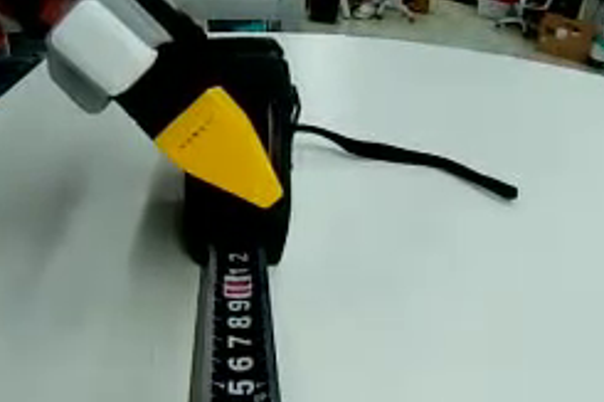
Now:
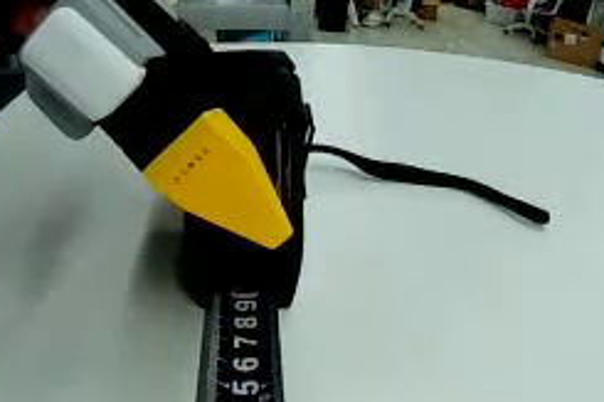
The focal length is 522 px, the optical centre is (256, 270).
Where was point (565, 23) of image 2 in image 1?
[557, 18]
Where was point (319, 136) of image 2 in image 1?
[304, 117]
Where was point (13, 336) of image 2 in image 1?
[28, 290]
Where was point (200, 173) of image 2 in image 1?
[203, 141]
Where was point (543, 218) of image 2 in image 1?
[514, 195]
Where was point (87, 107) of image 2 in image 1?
[107, 83]
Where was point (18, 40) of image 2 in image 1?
[44, 26]
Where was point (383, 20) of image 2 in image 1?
[374, 12]
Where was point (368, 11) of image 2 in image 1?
[360, 2]
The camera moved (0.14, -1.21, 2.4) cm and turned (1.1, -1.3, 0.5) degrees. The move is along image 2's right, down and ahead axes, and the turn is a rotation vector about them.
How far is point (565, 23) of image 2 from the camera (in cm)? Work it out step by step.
Same point in image 1: (557, 18)
Lens distortion: too large to triangulate
Estimated depth ≈ 349.0 cm
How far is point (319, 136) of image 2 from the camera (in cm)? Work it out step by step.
Same point in image 1: (304, 117)
Lens distortion: small
Without the rotation = (304, 117) rotated by (-1.1, 1.3, -0.5) degrees = (314, 127)
Parallax in y = 127 − 136 = -9 px, too small to triangulate
Estimated depth ≈ 32.5 cm
